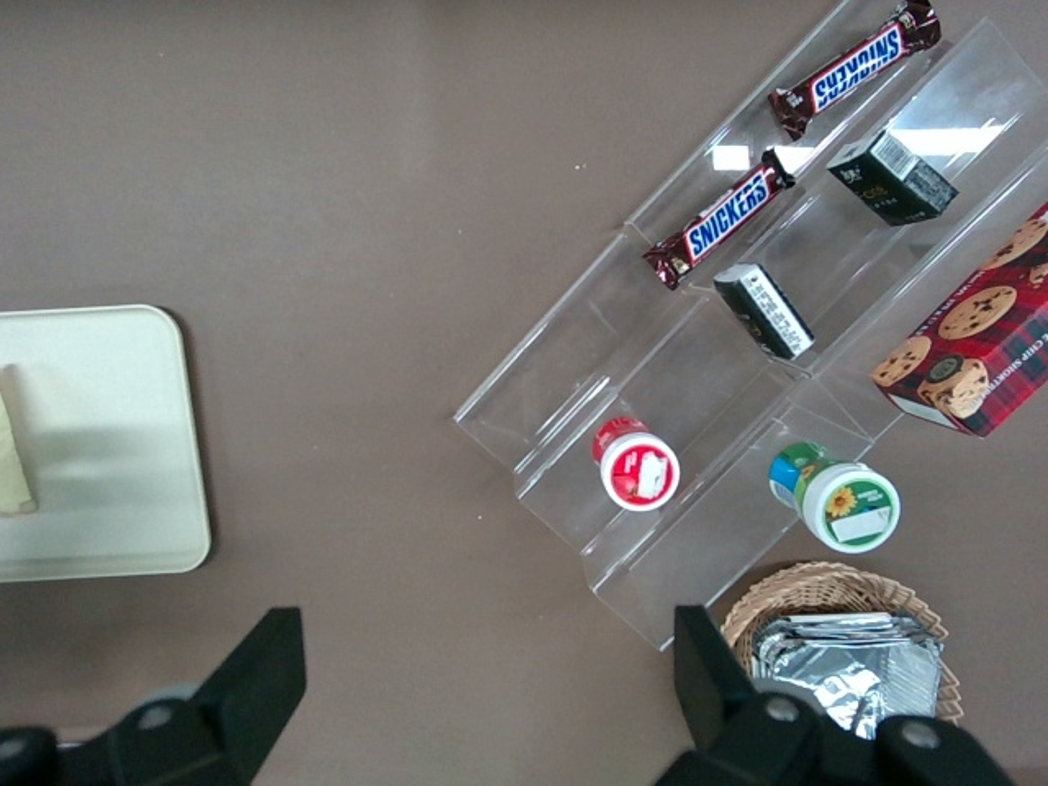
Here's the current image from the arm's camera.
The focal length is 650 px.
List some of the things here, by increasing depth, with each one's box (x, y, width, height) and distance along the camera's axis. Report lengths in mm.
- white green lidded container: [770, 442, 131, 111]; 384 mm
- white green lidded container: [593, 416, 88, 97]; 401 mm
- small black box: [714, 264, 100, 96]; 439 mm
- small black box: [829, 131, 129, 95]; 441 mm
- chocolate bar: [644, 149, 150, 141]; 493 mm
- clear plastic organizer: [455, 21, 593, 626]; 596 mm
- wicker basket: [722, 562, 241, 162]; 611 mm

